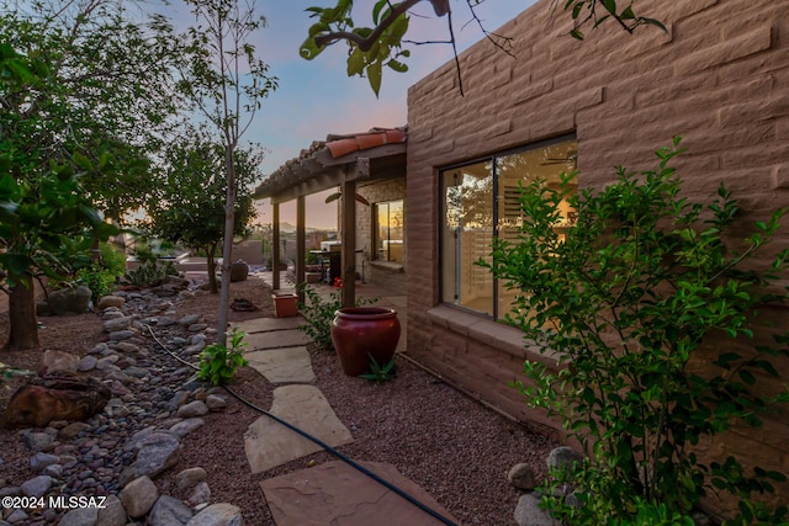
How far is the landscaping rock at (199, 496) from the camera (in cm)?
241.6
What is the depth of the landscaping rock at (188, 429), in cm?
319.3
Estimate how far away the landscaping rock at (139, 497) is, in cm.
236.5
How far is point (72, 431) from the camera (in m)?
3.168
